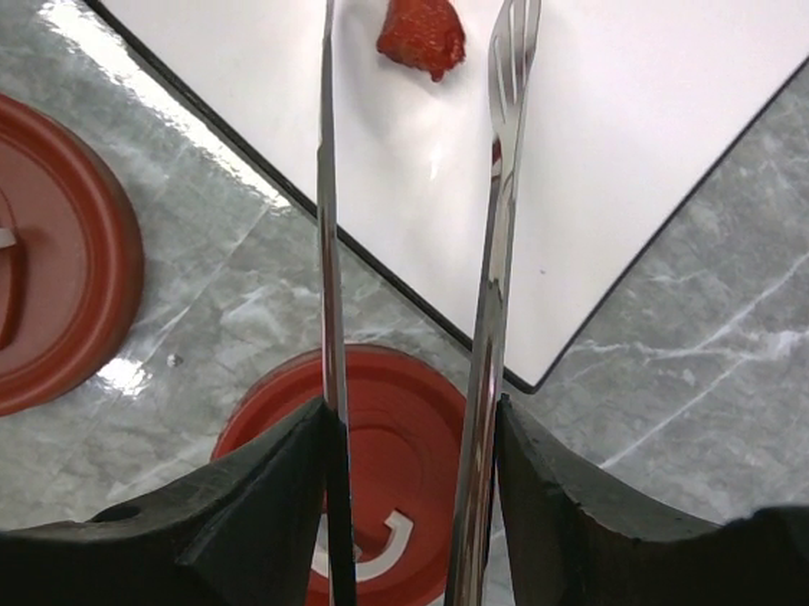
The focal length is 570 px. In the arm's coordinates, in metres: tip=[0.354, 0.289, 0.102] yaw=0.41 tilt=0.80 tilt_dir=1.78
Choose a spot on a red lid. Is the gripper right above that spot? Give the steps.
Red lid: at (64, 291)
Going straight down, the gripper lands at: (382, 372)
Error right in the picture ~ -0.111 m
Error up in the picture ~ 0.032 m
Picture right, in the arm's axes = (cos(yaw), sin(yaw)) = (cos(0.41), sin(0.41)) = (0.917, 0.399)
Picture up, in the arm's axes = (-sin(yaw), cos(yaw)) = (-0.399, 0.917)
Move = error right * picture right + error up * picture up = -0.111 * (0.917, 0.399) + 0.032 * (-0.399, 0.917) = (-0.115, -0.015) m
Target = tip + move = (0.354, 0.289) + (-0.115, -0.015) = (0.239, 0.274) m
Distance to move = sqrt((-0.115)**2 + (-0.015)**2) = 0.116 m
Lined up (within 0.02 m)? 0.116 >= 0.02, so no
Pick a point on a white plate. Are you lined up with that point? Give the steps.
White plate: at (648, 85)
Going straight down, the gripper lands at: (382, 372)
Error right in the picture ~ 0.112 m
Error up in the picture ~ 0.117 m
Picture right, in the arm's axes = (cos(yaw), sin(yaw)) = (cos(0.41), sin(0.41)) = (0.917, 0.399)
Picture up, in the arm's axes = (-sin(yaw), cos(yaw)) = (-0.399, 0.917)
Move = error right * picture right + error up * picture up = 0.112 * (0.917, 0.399) + 0.117 * (-0.399, 0.917) = (0.056, 0.152) m
Target = tip + move = (0.354, 0.289) + (0.056, 0.152) = (0.410, 0.441) m
Distance to move = sqrt(0.056**2 + 0.152**2) = 0.162 m
Lined up (within 0.02 m)? 0.162 >= 0.02, so no
